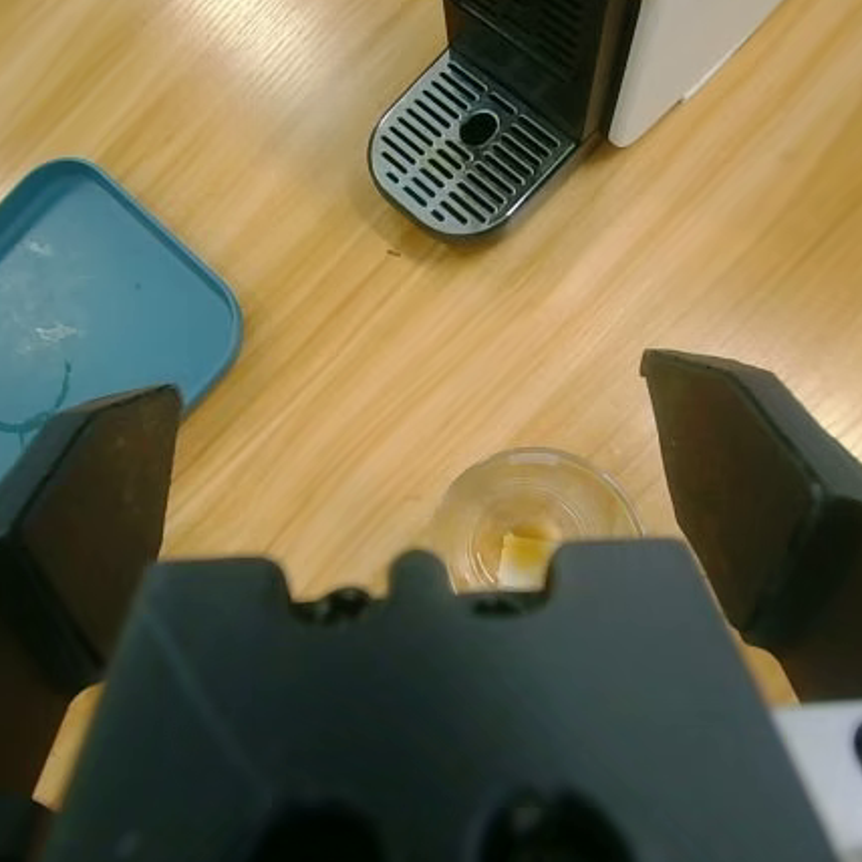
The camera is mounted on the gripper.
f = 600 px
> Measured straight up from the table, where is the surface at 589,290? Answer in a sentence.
It's 0.0 centimeters up.
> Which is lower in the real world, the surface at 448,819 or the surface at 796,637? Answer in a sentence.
It's the surface at 796,637.
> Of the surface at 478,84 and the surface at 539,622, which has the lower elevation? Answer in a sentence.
The surface at 478,84 is lower.
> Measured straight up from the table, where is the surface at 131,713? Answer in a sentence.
It's 24.0 centimeters up.
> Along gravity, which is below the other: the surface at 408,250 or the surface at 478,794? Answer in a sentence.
It's the surface at 408,250.
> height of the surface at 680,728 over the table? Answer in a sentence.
Its height is 23.6 centimeters.
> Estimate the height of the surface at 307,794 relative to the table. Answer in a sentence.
Its height is 24.2 centimeters.
